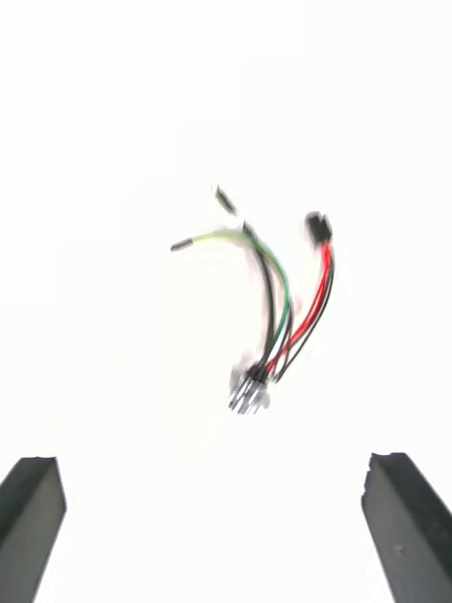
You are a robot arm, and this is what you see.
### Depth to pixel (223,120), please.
~12.8 inches

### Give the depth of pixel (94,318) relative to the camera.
~12.4 inches

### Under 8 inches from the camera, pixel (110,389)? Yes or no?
No

